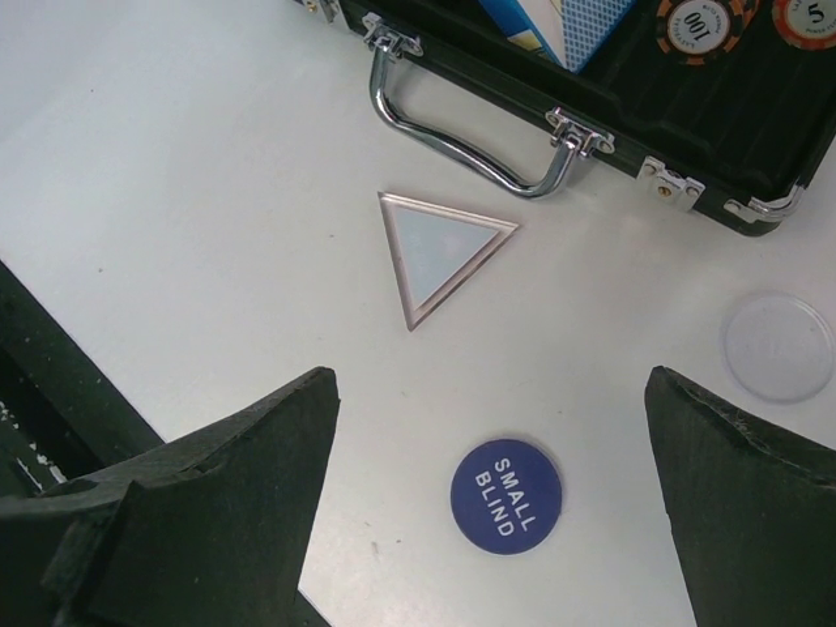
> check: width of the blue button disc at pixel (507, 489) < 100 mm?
Yes
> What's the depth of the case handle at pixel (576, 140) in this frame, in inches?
Measured from the camera, the case handle at pixel (576, 140) is 9.8 in away.
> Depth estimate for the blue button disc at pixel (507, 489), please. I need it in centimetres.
From where the picture was taken, the blue button disc at pixel (507, 489) is about 24.2 cm away.
